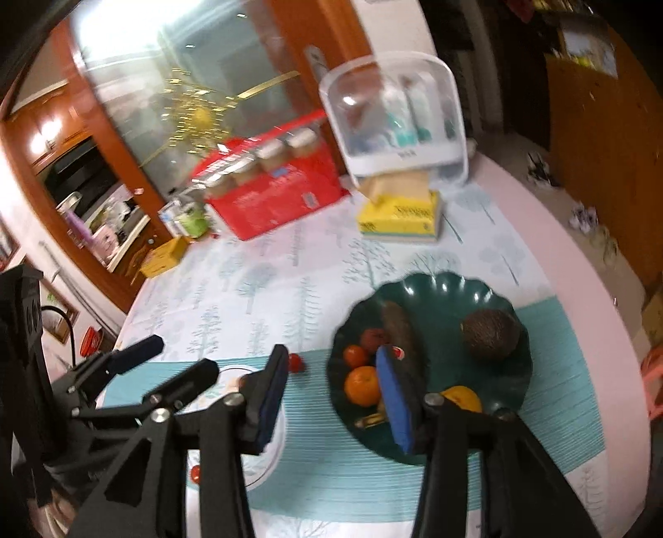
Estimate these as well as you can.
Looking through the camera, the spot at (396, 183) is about 373 mm away.
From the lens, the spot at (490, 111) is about 2039 mm away.
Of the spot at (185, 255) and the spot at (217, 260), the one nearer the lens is the spot at (217, 260).
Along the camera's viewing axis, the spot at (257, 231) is 579 mm out.
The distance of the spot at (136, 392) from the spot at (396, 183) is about 669 mm.
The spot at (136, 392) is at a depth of 394 mm.
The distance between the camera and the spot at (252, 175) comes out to 472 mm.
